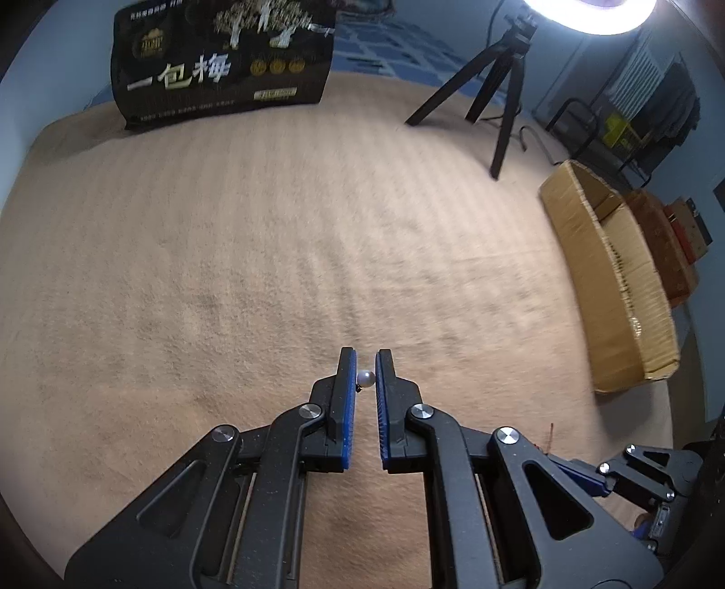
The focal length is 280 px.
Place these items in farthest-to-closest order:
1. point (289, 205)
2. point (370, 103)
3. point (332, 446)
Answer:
point (370, 103), point (289, 205), point (332, 446)

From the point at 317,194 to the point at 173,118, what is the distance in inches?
7.87

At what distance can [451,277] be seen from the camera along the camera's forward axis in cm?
19.5

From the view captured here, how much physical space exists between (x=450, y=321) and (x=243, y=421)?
0.140m

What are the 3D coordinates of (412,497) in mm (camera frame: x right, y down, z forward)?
(27, 118, 122)

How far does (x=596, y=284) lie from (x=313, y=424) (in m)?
0.267

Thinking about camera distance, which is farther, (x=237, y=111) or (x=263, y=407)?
(x=237, y=111)

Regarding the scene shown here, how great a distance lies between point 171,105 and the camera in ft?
0.617

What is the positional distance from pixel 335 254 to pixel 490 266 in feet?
0.413

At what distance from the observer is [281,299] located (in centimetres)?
15.9

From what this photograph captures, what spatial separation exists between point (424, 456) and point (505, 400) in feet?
0.416

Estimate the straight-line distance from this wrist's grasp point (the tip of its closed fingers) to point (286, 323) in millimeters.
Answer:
51

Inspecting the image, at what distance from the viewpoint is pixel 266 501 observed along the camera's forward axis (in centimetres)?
4.3

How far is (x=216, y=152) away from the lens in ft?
0.661

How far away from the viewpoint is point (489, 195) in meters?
0.258

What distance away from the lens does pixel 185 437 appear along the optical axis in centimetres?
11.0

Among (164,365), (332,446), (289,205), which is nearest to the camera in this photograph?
(332,446)

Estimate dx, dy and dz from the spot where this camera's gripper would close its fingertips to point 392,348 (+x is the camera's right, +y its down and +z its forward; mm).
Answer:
(17, 2, 31)

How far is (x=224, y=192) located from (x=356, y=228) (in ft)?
0.342

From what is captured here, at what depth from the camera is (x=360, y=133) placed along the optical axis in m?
0.254

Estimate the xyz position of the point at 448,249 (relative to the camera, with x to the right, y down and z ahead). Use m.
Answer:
(0.065, -0.028, 0.207)

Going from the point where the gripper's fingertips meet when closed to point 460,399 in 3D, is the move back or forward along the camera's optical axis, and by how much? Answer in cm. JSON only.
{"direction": "forward", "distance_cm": 2.5}

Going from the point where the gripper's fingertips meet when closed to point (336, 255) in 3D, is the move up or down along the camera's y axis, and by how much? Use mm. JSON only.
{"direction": "up", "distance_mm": 55}

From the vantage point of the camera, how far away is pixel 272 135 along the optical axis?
0.737 feet

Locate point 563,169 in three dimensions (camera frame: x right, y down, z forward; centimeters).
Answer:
(22.9, -13.4, 23.9)

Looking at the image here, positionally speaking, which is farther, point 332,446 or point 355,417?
point 355,417

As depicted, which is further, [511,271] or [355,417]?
[511,271]
